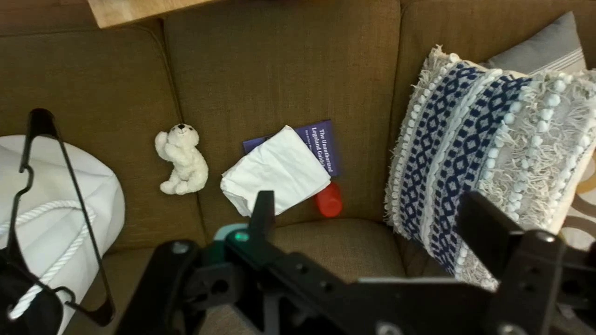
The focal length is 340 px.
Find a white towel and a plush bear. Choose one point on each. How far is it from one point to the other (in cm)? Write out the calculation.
White towel: at (280, 168), depth ≈ 86.6 cm
Plush bear: at (177, 142), depth ≈ 80.9 cm
Gap in the image plane ≈ 24.9 cm
Depth gap = 86.6 - 80.9 = 5.7 cm
Total distance = √(gap in the image plane² + depth gap²) = √(24.9² + 5.7²) = 25.5 cm
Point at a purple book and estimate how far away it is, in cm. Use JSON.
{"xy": [315, 133], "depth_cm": 86.1}
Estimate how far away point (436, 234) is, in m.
0.707
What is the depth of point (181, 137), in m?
0.807
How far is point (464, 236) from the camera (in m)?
0.154
